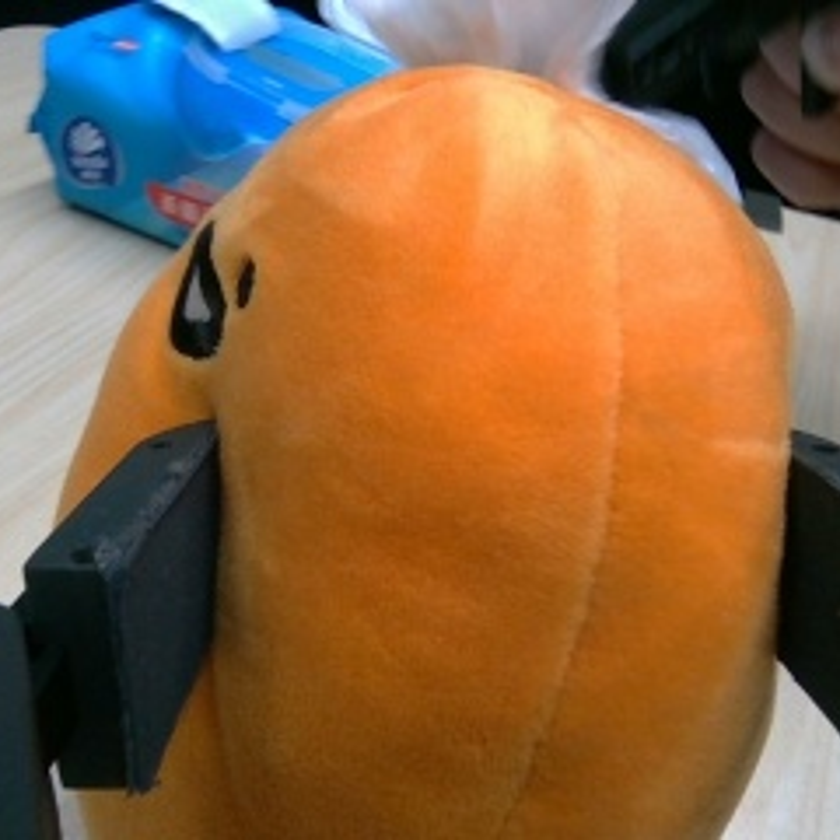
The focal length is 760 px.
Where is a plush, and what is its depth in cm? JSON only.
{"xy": [491, 435], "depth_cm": 6.9}
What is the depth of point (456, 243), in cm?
7.2
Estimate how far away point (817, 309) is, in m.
0.33
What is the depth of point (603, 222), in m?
0.07
